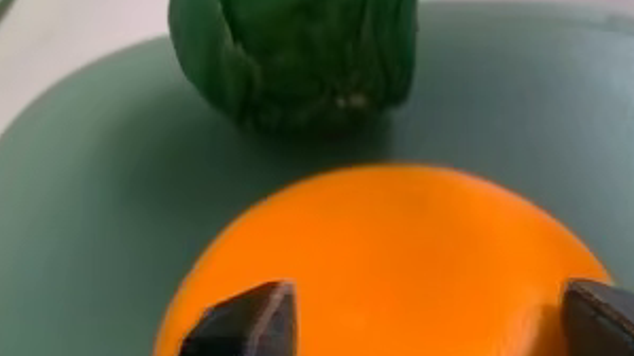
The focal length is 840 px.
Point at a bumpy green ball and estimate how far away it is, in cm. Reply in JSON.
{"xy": [293, 7], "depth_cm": 18.4}
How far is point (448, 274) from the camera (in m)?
0.109
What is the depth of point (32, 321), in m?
0.183
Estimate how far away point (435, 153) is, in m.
0.205
